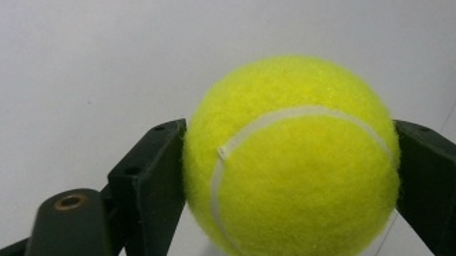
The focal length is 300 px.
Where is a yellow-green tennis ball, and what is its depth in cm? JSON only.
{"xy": [291, 162], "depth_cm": 8.0}
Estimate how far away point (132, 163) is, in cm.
8.0
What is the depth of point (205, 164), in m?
0.088
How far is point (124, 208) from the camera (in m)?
0.076
